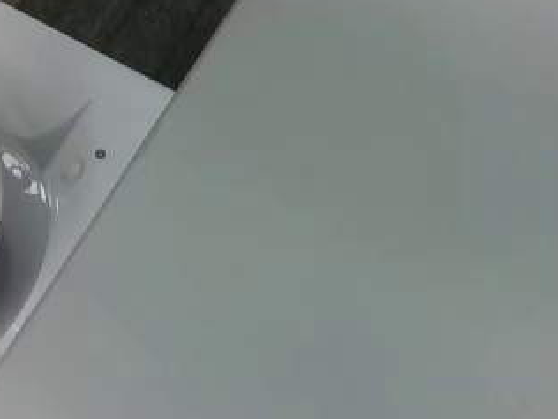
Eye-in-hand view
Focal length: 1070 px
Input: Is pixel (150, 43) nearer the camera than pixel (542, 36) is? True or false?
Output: False
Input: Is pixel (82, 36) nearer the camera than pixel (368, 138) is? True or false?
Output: False
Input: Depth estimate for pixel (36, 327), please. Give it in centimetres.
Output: 21.4 centimetres
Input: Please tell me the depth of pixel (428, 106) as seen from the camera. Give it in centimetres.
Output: 22.2 centimetres
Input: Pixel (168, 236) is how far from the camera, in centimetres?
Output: 21.8 centimetres
